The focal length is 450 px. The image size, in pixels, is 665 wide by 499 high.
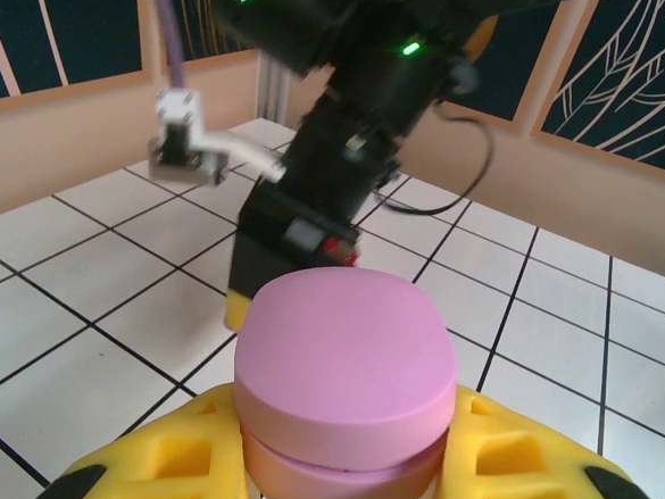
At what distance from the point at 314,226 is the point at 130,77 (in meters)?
0.458

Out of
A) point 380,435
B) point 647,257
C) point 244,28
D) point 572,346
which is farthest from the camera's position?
point 647,257

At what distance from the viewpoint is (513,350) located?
0.433m

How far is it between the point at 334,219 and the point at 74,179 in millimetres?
435

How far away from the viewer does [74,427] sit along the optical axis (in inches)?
11.76

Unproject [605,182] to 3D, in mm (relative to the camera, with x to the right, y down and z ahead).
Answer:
(388, -95, 642)

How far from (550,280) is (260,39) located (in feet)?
1.486

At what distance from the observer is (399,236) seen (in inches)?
22.13

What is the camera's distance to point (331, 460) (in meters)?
0.065

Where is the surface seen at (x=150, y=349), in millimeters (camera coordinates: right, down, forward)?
(-148, 82, 362)

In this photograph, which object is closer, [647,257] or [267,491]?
[267,491]

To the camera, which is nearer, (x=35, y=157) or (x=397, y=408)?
(x=397, y=408)

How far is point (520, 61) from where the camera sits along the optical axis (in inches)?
24.78

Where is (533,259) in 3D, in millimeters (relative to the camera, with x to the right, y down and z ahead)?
(255, 13, 572)

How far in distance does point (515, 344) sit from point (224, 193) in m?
0.382

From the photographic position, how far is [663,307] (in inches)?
21.03

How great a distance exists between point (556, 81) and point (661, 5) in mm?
129

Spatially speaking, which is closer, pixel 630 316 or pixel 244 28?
pixel 244 28

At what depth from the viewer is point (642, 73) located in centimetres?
57.0

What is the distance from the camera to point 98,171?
56.9 cm

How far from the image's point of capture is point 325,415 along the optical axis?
0.208 ft

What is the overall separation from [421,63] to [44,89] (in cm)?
43.3

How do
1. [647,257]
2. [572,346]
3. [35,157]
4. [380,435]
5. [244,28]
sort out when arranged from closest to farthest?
1. [380,435]
2. [244,28]
3. [572,346]
4. [35,157]
5. [647,257]
